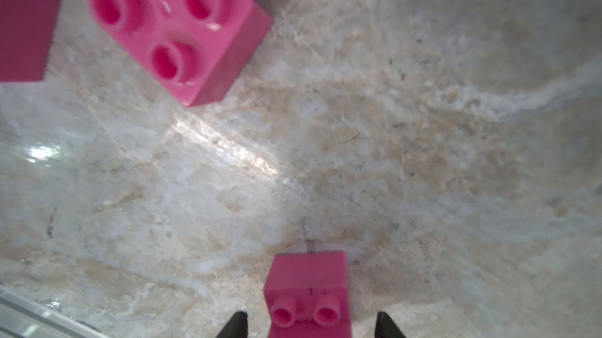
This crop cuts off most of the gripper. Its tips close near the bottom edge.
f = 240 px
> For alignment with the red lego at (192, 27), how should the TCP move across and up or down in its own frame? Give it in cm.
Left by 3.1 cm; up by 9.5 cm
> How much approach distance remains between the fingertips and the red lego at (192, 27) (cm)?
0.6 cm
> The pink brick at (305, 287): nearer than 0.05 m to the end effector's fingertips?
Yes
